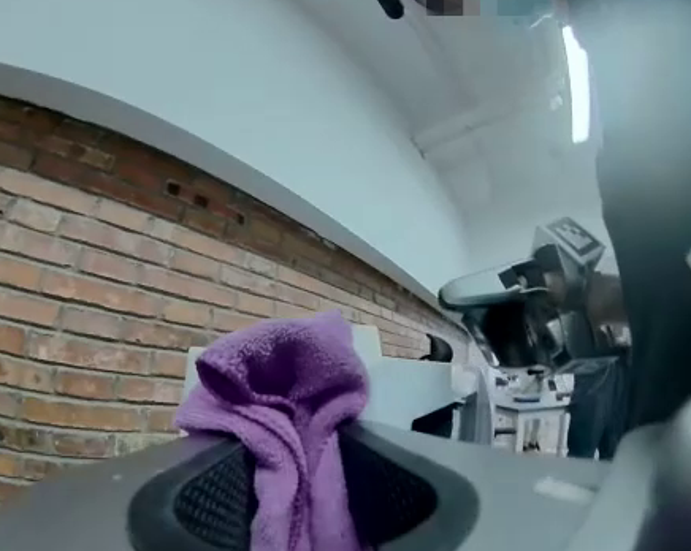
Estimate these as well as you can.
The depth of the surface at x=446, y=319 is 2.08 m.
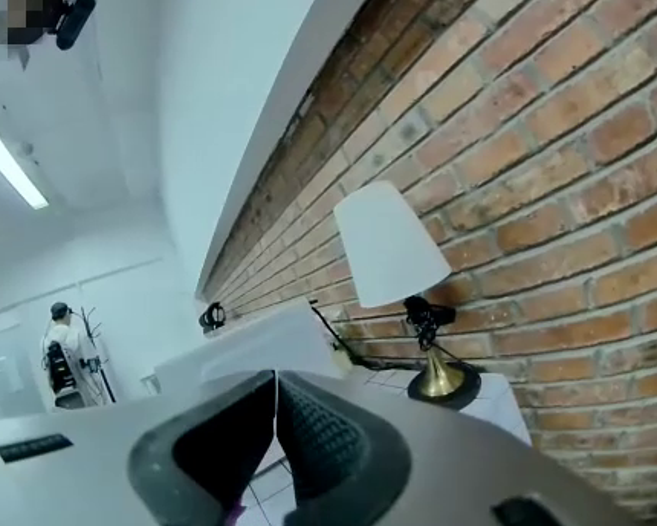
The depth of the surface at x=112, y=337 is 1.94 m.
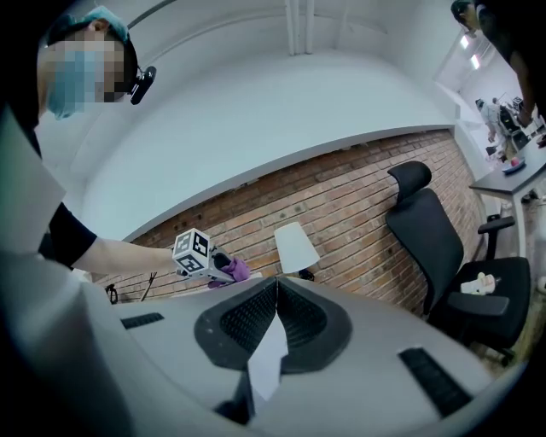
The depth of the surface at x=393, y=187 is 0.62 m.
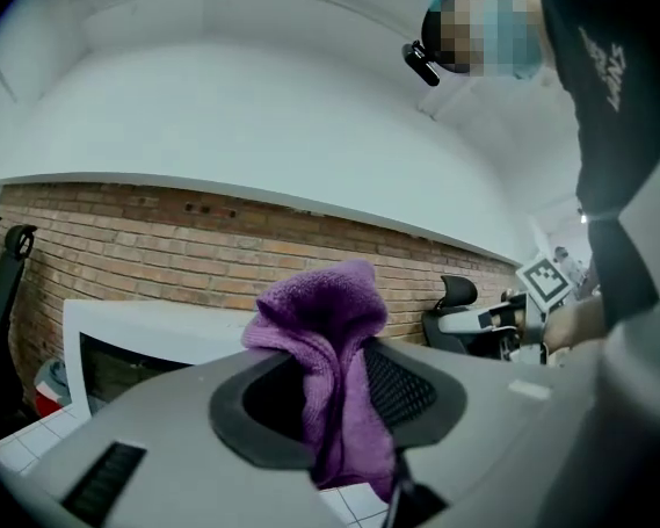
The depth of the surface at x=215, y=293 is 0.59 m.
